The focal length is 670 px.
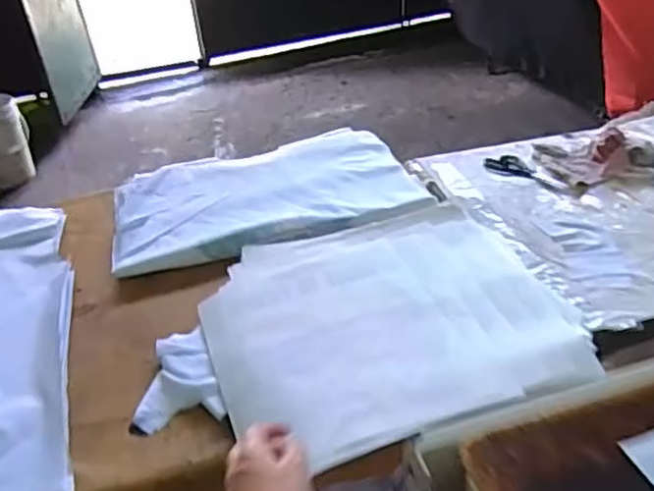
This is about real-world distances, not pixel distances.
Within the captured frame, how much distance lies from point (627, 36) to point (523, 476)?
2.454 m

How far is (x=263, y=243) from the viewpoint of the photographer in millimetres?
1109

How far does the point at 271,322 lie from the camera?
913 mm

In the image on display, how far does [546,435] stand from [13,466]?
23.98 inches

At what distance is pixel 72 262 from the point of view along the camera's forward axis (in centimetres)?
113.7

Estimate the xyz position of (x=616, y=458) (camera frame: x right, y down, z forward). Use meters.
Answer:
(0.240, 0.177, 0.559)

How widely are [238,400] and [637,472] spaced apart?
46.2 cm

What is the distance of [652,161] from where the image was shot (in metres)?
1.329

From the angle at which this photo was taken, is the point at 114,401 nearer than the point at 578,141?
Yes

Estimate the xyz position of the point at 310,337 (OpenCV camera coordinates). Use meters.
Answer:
(-0.021, 0.120, 0.881)

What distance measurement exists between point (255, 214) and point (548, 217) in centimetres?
53.4

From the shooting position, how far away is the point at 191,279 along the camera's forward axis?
1094 mm

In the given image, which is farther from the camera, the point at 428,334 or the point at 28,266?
the point at 28,266

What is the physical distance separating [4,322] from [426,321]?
0.642m

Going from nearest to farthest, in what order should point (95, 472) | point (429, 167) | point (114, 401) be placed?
point (95, 472), point (114, 401), point (429, 167)

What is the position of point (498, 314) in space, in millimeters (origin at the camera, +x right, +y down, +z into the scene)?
(221, 89, 868)

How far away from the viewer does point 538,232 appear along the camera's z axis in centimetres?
120.1

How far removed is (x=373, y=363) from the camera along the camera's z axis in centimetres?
83.2

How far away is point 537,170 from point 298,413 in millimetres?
827

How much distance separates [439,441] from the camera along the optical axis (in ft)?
2.032

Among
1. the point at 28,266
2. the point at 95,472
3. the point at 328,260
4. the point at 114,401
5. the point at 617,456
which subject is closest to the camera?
the point at 617,456

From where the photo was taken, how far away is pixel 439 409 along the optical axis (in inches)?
30.35

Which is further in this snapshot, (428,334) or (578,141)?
(578,141)
